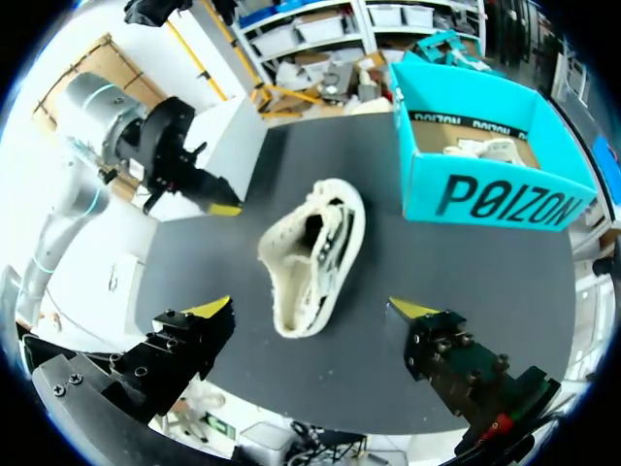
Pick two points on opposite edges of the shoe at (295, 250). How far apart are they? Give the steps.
Physical size ≈ 13.5 cm
Edge pixels: (262, 236), (347, 273)
Size in pixels = √((347 - 262)² + (273 - 236)²) = 93 px
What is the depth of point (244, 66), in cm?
158.0
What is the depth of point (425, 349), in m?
0.061
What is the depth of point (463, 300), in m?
0.237
